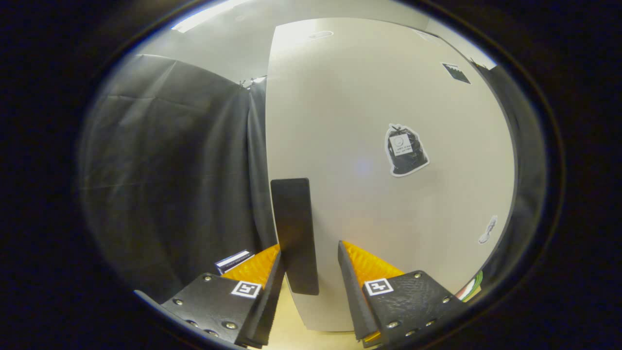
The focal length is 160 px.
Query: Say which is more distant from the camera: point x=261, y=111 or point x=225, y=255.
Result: The farther one is point x=261, y=111.
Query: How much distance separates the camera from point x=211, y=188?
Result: I'd say 26.0 in.
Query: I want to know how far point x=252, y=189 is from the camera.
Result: The depth is 33.8 in.
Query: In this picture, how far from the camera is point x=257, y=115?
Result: About 35.3 in from the camera.
